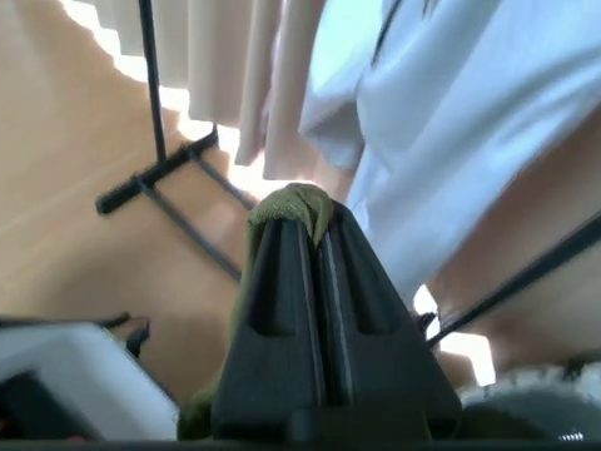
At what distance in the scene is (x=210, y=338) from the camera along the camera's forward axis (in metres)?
0.814

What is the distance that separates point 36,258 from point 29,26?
2.638 feet

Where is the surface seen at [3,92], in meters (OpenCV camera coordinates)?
(-0.810, -0.364, 1.057)

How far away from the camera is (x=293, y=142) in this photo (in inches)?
35.44

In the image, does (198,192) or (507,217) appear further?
(198,192)

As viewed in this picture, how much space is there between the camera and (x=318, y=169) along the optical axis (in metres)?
0.932

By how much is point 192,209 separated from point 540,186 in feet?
2.284

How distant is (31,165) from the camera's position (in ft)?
3.127

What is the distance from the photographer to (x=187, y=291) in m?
0.857

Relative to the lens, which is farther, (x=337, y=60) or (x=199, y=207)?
(x=199, y=207)

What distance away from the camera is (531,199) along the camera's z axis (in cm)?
62.8

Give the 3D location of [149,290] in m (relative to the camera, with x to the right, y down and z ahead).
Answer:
(-0.321, 0.137, 0.848)

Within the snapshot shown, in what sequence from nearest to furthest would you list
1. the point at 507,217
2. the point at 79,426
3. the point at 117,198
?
the point at 79,426
the point at 507,217
the point at 117,198

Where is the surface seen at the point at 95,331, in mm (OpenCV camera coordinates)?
(-303, 156, 583)

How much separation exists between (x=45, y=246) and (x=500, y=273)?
0.921 metres

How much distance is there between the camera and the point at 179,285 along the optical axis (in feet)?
2.826

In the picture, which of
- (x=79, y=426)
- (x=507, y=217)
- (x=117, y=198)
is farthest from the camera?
(x=117, y=198)

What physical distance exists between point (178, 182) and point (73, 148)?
285mm

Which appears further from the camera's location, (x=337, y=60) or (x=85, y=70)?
(x=85, y=70)

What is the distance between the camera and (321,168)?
91.7cm

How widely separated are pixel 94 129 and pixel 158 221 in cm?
33.2

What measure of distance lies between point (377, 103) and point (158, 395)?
0.473 metres

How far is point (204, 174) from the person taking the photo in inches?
39.84
